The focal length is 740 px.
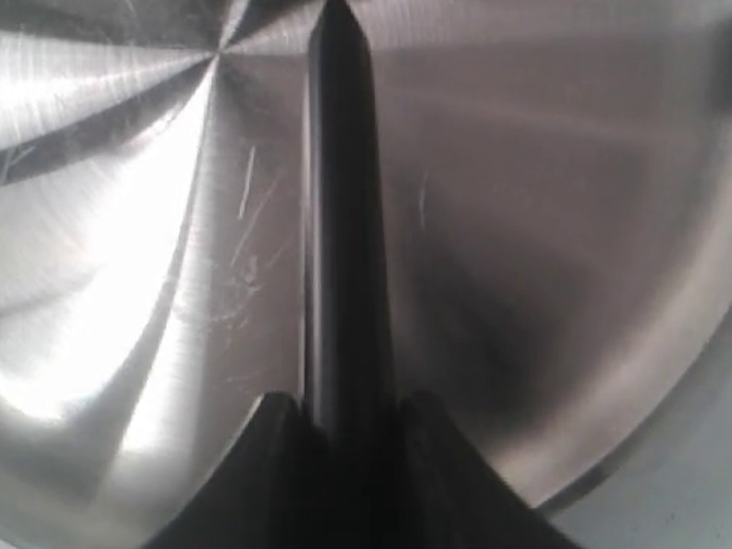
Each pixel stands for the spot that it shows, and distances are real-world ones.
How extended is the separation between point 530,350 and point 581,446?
0.96 inches

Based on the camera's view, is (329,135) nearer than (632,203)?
Yes

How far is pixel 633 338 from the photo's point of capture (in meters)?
0.170

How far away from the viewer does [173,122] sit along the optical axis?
190 millimetres

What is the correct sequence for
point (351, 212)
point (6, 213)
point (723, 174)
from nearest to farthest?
1. point (351, 212)
2. point (723, 174)
3. point (6, 213)

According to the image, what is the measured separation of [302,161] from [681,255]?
0.090 m

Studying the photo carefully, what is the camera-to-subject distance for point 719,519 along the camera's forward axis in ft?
0.551

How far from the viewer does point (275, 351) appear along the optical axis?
18.3 cm

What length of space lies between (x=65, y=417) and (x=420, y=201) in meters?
0.108

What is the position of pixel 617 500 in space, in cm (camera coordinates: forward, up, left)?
(17.1, -5.1, -5.6)

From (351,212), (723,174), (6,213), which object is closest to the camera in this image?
(351,212)

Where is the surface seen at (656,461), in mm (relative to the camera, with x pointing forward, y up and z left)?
(170, -42, -65)

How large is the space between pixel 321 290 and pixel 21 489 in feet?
0.420

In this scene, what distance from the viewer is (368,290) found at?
0.115 metres

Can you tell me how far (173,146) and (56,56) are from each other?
4.3 centimetres

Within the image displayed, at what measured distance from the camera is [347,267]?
11.5cm

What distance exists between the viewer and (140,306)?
19.0cm

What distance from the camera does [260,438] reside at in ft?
0.326

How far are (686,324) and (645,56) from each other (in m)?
0.061

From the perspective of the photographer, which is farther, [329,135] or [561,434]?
[561,434]

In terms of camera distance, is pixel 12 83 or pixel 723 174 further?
pixel 12 83

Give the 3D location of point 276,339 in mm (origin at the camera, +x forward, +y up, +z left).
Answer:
(183, -16, 22)

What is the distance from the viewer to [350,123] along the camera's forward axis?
0.126 m
